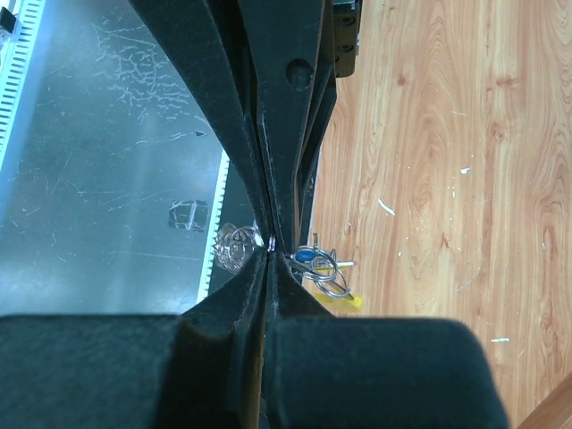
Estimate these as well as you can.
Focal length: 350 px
<question>I want to know how far the surface at [479, 328] is from the camera. I need it in mm. No need to be exact. Number only.</question>
<answer>498</answer>
<question>I want to know how far the surface at [46, 335] is from the camera. I need it in mm. No need to be exact. Number only.</question>
<answer>32</answer>
<question>Given 300 mm, is the surface at [319, 199] nearer the camera than that?</question>
<answer>no</answer>
<question>Tell me how far into the scene the surface at [290, 78] sits, measured from the camera. I need it in mm. No need to be exact. Number only.</question>
<answer>102</answer>
<question>Need depth of the surface at [387, 381] from the camera. I need it in mm. No need to be exact. Number only.</question>
<answer>30</answer>
<question>How far is the surface at [407, 165] from where the picture was taken? I need it in mm. No need to be exact. Number only.</question>
<answer>535</answer>
<question>What depth does the camera see the surface at [29, 208] at? I need it in mm. No need to be exact. Number only.</question>
<answer>525</answer>
